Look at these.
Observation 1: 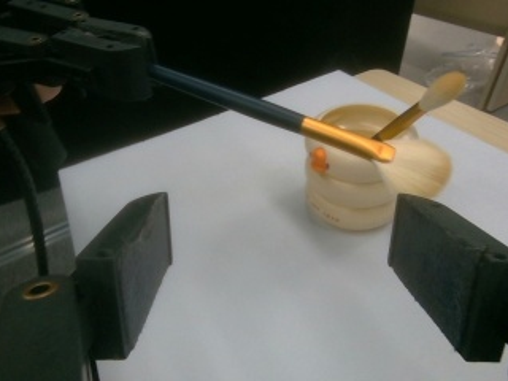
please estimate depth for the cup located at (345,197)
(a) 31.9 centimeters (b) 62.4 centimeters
(a) 31.9 centimeters
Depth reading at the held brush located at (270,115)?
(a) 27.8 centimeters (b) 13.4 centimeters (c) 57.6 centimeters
(b) 13.4 centimeters
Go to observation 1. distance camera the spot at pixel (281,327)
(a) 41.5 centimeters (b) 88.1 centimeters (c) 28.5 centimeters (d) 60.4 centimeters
(c) 28.5 centimeters
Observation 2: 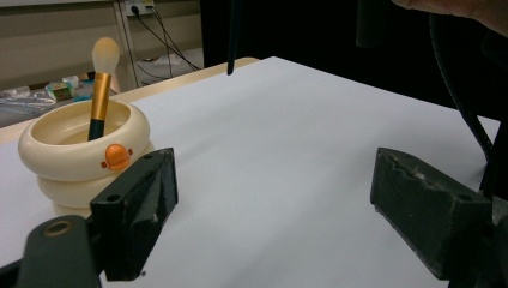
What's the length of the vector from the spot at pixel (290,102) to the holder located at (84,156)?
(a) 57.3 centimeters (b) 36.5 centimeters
(b) 36.5 centimeters
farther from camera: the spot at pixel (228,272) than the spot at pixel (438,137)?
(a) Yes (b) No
(b) No
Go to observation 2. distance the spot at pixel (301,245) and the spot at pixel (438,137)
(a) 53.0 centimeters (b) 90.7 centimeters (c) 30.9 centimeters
(c) 30.9 centimeters
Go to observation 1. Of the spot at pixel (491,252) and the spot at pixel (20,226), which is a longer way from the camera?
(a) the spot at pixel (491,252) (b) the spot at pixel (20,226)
(b) the spot at pixel (20,226)
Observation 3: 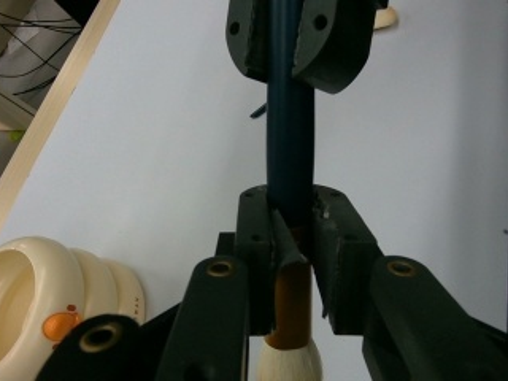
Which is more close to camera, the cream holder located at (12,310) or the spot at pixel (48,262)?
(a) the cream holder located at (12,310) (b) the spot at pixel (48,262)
(b) the spot at pixel (48,262)
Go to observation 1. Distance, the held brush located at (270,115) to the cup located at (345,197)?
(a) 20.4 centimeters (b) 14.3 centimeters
(a) 20.4 centimeters
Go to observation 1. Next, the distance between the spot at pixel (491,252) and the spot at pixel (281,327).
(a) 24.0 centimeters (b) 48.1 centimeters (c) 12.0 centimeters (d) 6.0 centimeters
(a) 24.0 centimeters
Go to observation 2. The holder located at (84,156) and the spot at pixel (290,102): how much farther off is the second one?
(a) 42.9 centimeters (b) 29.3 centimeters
(b) 29.3 centimeters
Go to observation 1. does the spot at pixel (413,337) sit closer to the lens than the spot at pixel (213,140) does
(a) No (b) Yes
(b) Yes
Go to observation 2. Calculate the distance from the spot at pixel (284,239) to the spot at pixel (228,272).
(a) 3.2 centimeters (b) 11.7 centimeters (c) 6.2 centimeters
(c) 6.2 centimeters
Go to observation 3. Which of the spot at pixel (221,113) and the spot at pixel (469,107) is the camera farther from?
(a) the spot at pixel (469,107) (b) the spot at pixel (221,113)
(b) the spot at pixel (221,113)
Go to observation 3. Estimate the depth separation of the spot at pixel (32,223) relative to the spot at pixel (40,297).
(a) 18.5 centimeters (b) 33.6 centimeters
(a) 18.5 centimeters
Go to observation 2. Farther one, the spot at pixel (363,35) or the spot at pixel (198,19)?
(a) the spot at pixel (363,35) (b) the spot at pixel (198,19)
(b) the spot at pixel (198,19)
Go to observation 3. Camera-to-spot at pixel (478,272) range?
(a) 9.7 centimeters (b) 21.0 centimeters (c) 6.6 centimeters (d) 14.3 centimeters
(b) 21.0 centimeters
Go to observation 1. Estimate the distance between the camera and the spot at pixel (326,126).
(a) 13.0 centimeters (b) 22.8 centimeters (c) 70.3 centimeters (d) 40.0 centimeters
(a) 13.0 centimeters
